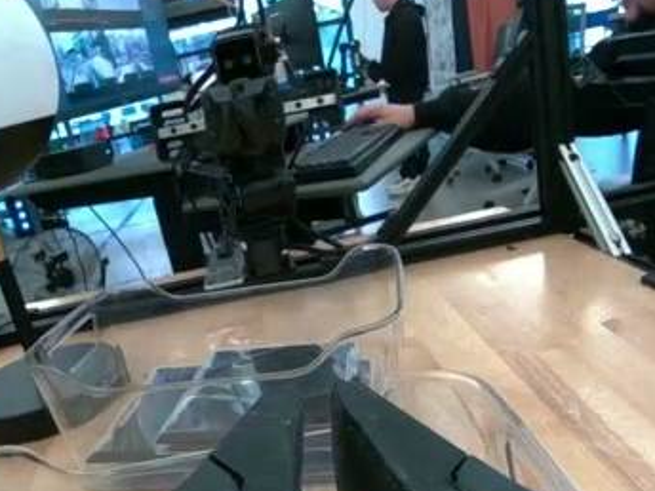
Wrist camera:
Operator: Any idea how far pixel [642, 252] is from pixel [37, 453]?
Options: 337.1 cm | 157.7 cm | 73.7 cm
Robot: 73.7 cm
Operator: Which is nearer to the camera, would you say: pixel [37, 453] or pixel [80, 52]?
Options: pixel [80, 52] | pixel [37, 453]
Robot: pixel [37, 453]
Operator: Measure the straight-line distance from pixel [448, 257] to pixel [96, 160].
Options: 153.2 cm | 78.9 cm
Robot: 78.9 cm
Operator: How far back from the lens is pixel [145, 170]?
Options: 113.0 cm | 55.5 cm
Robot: 113.0 cm
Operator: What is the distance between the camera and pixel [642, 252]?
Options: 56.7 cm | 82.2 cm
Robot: 82.2 cm
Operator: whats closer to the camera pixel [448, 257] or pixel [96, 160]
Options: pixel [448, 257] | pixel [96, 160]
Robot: pixel [448, 257]
